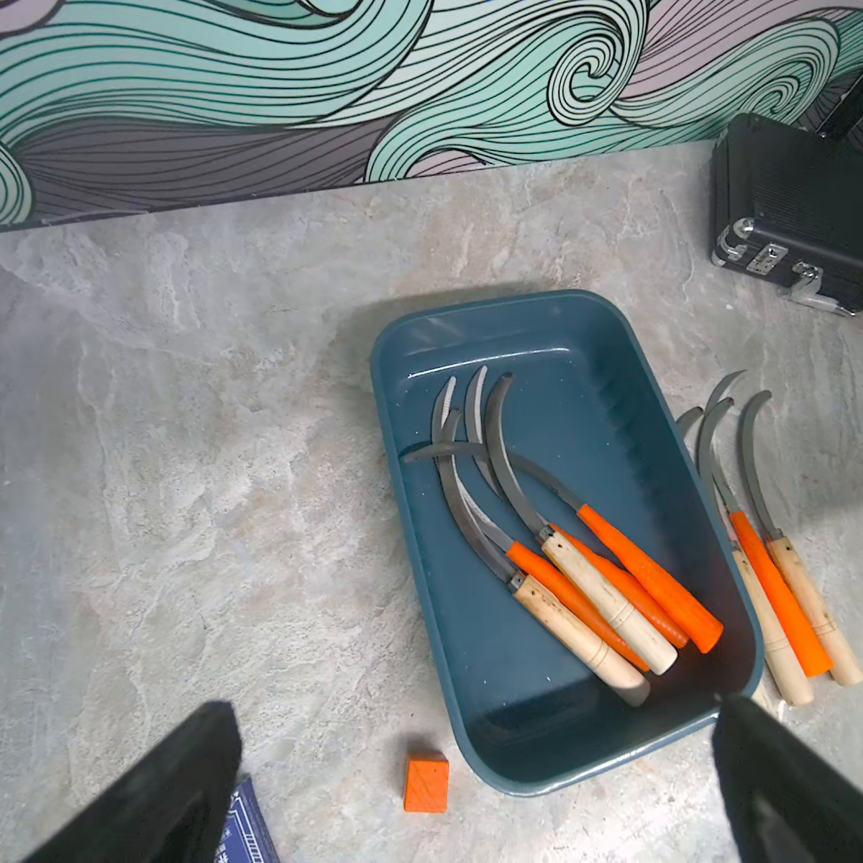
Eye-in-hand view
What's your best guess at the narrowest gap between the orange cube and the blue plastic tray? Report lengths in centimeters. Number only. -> 1.2
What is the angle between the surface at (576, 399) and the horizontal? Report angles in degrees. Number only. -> 3
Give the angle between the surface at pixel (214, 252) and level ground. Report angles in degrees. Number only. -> 0
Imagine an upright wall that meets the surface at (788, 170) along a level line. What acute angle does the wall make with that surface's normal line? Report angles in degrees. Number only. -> 0
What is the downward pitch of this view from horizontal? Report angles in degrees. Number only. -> 67
